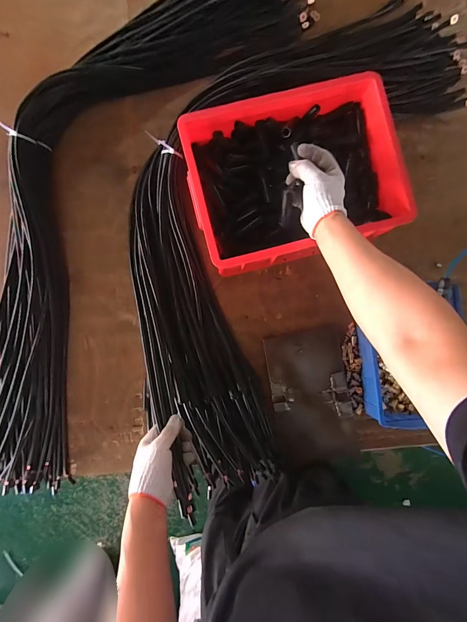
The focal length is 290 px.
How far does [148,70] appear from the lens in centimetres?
69.0

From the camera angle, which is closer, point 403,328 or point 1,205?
point 403,328

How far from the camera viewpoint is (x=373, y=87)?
584 mm

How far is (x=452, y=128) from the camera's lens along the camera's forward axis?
29.13 inches

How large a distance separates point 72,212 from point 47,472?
0.590 meters

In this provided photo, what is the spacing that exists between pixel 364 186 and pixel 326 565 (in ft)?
2.108

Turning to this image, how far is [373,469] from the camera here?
1.389 metres

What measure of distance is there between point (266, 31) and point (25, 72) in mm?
601

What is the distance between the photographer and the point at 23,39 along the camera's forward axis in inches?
28.60

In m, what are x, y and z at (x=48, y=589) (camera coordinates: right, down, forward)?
(-0.896, 1.350, 1.422)

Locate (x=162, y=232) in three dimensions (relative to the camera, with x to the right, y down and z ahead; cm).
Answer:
(-15.8, -17.5, 65.9)

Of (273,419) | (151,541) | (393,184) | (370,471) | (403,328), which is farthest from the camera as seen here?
(370,471)

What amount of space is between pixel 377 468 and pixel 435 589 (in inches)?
55.28

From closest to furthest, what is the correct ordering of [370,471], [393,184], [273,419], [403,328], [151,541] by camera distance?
[403,328] → [151,541] → [393,184] → [273,419] → [370,471]

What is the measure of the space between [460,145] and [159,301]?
83.3 centimetres

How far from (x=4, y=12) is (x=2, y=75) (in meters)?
0.164

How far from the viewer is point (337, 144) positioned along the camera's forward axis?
2.008 ft

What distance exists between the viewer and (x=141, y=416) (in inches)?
26.62

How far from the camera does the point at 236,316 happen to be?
2.271 ft

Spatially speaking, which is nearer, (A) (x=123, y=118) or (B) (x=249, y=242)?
(B) (x=249, y=242)

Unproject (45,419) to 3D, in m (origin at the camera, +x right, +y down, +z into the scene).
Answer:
(-0.415, 0.239, 0.650)

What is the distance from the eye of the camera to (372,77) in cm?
58.0
